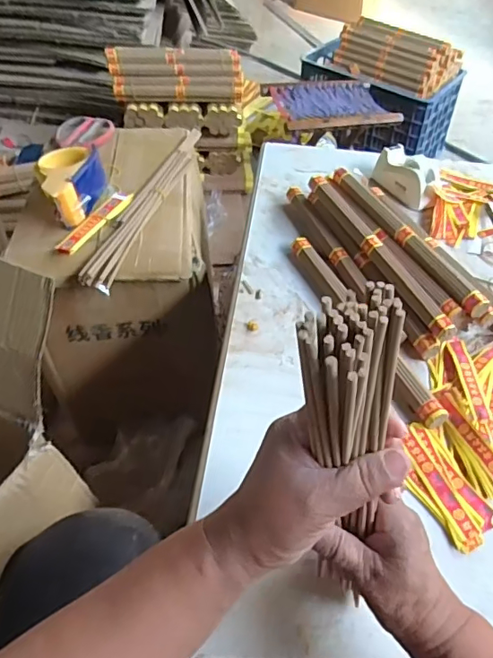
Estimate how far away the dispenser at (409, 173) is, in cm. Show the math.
Opposite edges: (374, 166), (431, 193)
Actual size ≈ 10.3 cm
Size in the image = √((431 − 374)² + (193 − 166)²) = 63 px
Focal length ≈ 510 px
Depth = focal length × actual size / size in the image = 510 × 10.3 / 63 = 83.4 cm
